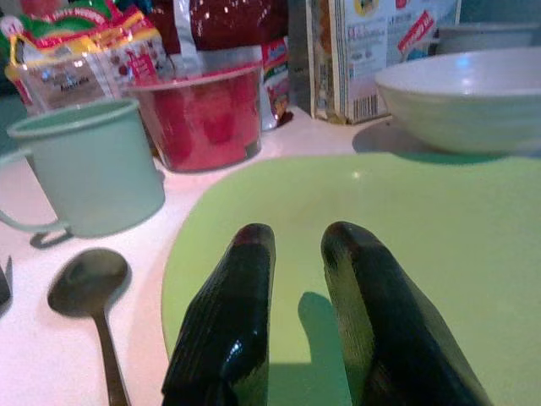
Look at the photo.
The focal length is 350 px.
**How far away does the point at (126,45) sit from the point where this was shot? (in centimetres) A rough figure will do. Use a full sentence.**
The distance between the lens and the point at (126,45) is 35 centimetres.

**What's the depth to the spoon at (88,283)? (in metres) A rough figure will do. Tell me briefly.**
The spoon at (88,283) sits 0.19 metres from the camera.

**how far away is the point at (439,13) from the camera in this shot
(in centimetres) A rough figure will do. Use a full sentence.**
Looking through the camera, the point at (439,13) is about 36 centimetres away.

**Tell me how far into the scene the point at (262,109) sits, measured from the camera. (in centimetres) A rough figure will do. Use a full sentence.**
In this image, the depth of the point at (262,109) is roughly 41 centimetres.

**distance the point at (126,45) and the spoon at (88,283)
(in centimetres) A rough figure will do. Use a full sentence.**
A straight line from the point at (126,45) to the spoon at (88,283) would be 27 centimetres long.

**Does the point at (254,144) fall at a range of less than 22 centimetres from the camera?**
No

